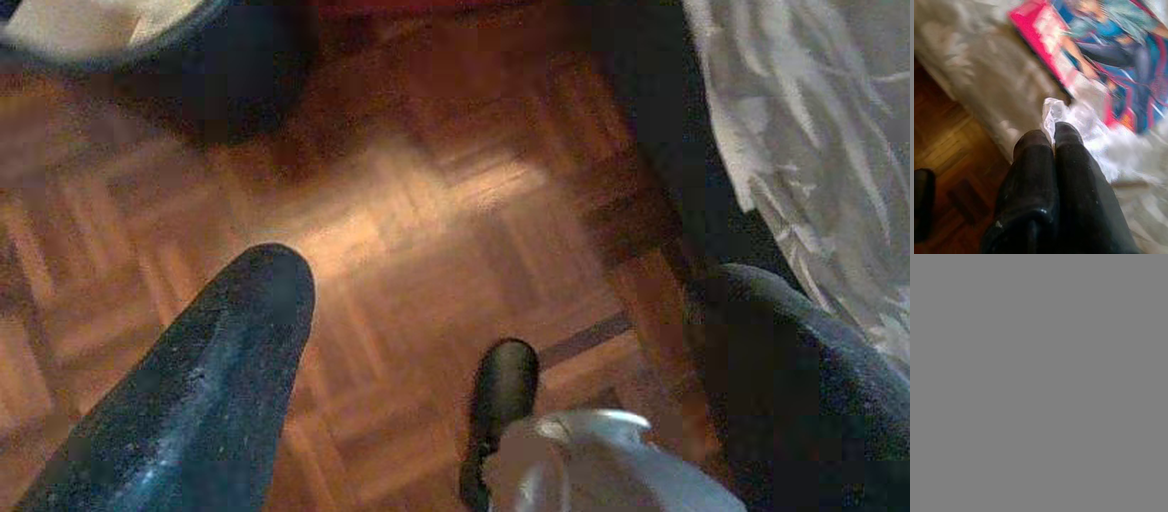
farther from camera: the surface at (x=1096, y=171) than the pale bed cover at pixel (x=971, y=64)?
=> No.
Tell me how far into the scene the surface at (x=1143, y=53) sits, measured from the camera. In cm, please.
=> 25.6 centimetres.
I need to know: is the surface at (x=1141, y=84) over 13 centimetres from the camera?
=> Yes.
